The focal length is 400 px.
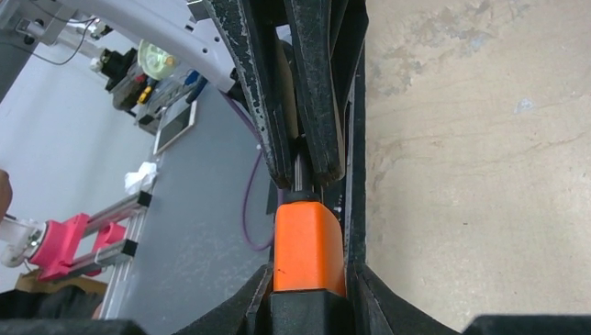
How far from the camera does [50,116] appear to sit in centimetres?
274.4

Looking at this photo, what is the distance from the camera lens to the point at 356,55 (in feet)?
0.509

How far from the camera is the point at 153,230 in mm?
795

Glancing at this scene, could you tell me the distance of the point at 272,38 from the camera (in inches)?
4.81

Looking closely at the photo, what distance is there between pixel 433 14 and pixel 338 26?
1.403ft

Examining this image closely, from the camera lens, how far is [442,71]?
456 mm

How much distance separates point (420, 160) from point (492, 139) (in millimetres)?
76

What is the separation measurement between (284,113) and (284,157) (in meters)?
0.013

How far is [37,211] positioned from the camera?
2529 millimetres

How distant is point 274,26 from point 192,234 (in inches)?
23.56

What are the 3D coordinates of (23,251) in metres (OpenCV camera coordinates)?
(-0.651, 0.201, 0.980)

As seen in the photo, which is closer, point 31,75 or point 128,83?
point 128,83

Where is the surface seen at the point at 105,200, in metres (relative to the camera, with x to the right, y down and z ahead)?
(-1.283, 0.227, 2.772)

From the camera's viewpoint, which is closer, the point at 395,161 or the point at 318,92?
the point at 318,92

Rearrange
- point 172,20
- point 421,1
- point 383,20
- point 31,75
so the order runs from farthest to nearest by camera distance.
point 31,75 → point 383,20 → point 421,1 → point 172,20

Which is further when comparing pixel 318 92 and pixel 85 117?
pixel 85 117

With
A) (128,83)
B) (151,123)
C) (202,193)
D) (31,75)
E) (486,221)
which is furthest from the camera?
(31,75)

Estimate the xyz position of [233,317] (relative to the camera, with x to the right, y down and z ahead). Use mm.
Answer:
(-14, 35, 92)

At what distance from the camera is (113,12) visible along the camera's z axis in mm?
421

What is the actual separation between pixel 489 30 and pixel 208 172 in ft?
1.663

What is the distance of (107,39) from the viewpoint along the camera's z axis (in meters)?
1.728

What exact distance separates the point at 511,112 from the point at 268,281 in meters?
0.341

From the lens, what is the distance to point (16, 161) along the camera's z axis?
8.367 ft
